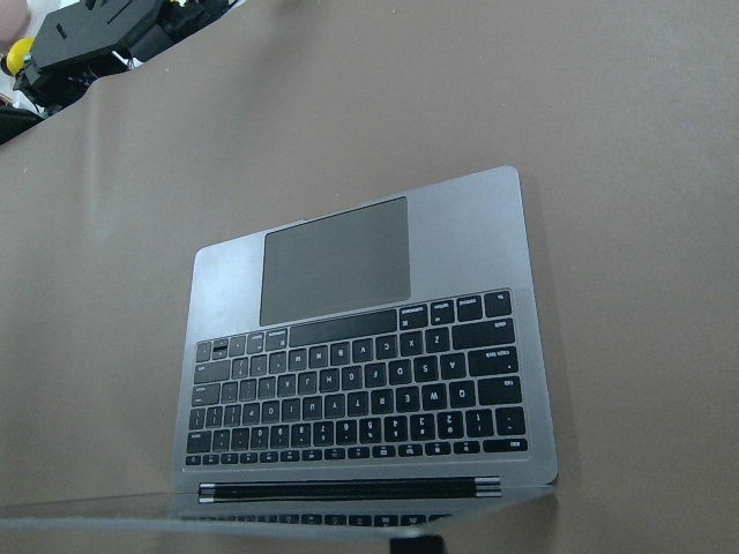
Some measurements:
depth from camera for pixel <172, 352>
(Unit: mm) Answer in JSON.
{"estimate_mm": 491}
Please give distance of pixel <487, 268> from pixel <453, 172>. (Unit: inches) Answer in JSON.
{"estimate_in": 3.6}
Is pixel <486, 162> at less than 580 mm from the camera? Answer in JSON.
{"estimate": true}
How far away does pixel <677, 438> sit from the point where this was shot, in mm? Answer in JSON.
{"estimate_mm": 287}
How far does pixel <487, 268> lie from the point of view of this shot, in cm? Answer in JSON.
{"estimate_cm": 36.1}
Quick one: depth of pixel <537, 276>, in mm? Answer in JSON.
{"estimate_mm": 352}
